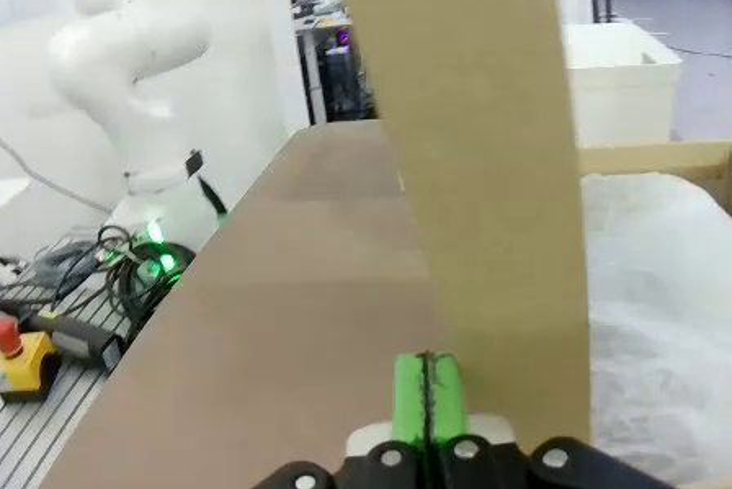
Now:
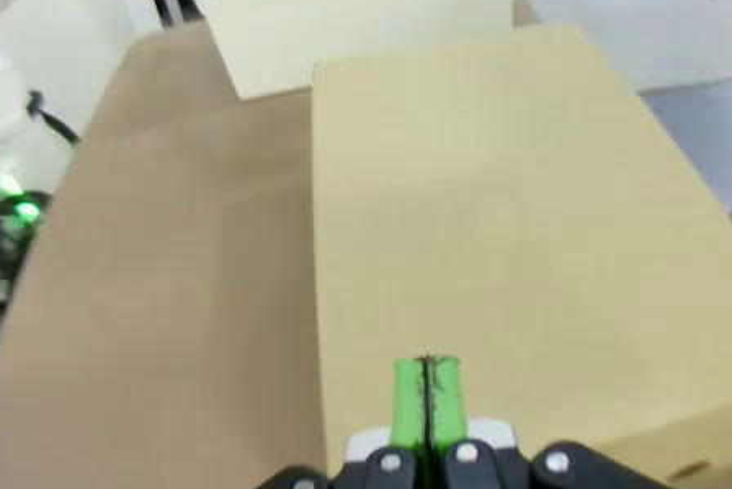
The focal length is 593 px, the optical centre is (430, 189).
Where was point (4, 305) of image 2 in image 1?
[123, 342]
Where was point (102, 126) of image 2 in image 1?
[265, 188]
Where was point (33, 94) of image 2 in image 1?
[194, 153]
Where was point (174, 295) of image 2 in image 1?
[325, 344]
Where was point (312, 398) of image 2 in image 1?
hidden
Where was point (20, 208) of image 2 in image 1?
[158, 257]
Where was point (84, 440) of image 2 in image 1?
[205, 459]
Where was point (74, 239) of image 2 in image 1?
[224, 283]
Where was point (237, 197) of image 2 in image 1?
[398, 270]
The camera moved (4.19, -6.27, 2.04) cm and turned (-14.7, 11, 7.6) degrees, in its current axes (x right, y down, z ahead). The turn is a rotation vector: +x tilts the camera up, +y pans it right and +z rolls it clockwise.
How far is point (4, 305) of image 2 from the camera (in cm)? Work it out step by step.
In image 1: (123, 342)
Lens distortion: too large to triangulate
Estimated depth ≈ 60.7 cm
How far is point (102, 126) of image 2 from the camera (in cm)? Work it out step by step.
In image 1: (265, 188)
Lens distortion: too large to triangulate
Estimated depth ≈ 67.0 cm
